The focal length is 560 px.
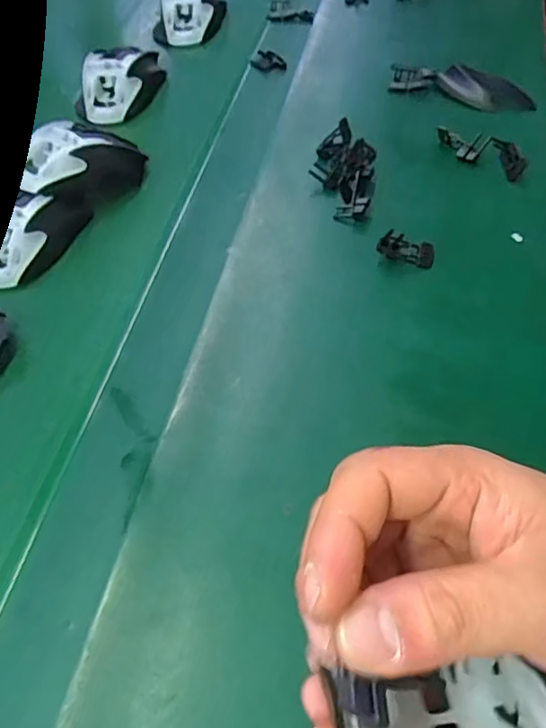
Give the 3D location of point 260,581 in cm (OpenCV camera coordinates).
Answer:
(-0.6, 11.5, 29.7)

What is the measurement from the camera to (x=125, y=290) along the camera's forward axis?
0.432 m

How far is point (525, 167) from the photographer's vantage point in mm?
461

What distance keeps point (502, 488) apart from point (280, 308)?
23.8 cm

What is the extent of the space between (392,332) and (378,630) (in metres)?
0.255

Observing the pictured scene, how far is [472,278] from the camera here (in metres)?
0.416

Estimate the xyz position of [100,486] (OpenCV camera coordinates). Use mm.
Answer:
(-100, 71, 327)

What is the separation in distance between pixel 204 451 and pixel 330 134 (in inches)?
12.07

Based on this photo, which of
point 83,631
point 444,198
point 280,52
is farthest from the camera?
point 280,52

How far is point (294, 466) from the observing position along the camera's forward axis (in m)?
0.333

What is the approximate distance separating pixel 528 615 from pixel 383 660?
0.044 meters

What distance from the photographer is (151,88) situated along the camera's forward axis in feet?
1.810

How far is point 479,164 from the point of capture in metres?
0.472

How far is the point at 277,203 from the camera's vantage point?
460 mm

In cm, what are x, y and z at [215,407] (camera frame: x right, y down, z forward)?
(-3.6, 2.8, 35.6)

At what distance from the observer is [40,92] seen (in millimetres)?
862

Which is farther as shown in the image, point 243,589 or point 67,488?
point 67,488

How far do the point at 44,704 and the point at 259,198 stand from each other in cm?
36.5

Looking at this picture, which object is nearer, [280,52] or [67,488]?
[67,488]

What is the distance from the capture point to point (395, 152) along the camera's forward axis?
19.20 inches

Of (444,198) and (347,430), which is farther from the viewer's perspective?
(444,198)

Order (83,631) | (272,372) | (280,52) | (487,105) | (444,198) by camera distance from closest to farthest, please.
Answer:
(83,631) < (272,372) < (444,198) < (487,105) < (280,52)

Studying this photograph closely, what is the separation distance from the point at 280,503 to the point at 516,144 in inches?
14.39
